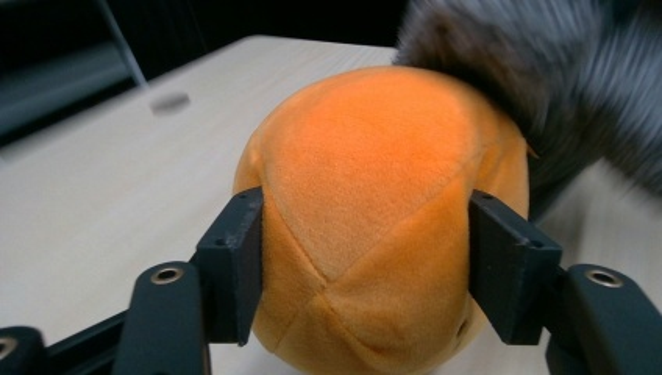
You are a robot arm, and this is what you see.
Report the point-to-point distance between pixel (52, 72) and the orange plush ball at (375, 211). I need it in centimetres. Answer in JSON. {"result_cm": 212.1}
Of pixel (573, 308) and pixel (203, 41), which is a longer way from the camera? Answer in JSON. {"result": "pixel (203, 41)"}
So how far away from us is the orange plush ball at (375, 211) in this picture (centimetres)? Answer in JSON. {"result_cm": 8.0}
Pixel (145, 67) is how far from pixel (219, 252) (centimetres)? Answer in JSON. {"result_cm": 214.4}
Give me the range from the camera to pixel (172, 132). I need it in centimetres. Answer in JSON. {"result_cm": 37.9}
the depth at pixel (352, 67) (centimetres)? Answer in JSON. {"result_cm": 45.8}
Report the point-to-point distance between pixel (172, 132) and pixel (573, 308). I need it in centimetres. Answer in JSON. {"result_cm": 39.7}
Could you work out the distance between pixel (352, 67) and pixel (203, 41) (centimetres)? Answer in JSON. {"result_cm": 131.7}
